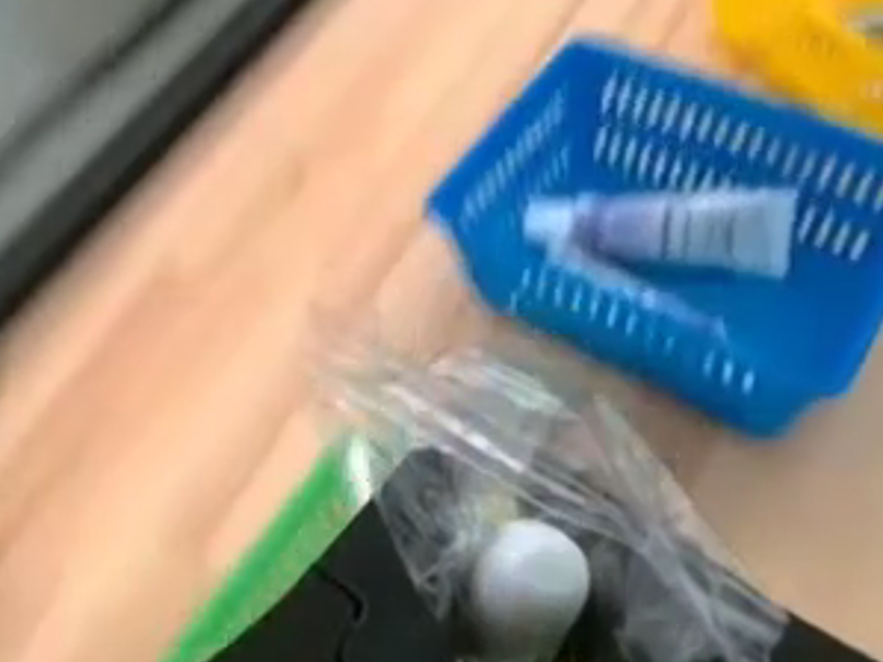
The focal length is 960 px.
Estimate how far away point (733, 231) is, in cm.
36.5
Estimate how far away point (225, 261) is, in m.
0.411
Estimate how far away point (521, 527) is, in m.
0.083
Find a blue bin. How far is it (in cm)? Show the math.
Position in the image: (618, 122)
Edge pixels: (608, 363), (741, 93)
Size in the image = √((741 − 608)² + (363 − 93)²) = 301 px
Actual size ≈ 11.5 cm
Depth = focal length × actual size ÷ size in the image = 960 × 11.5 ÷ 301 = 36.7 cm
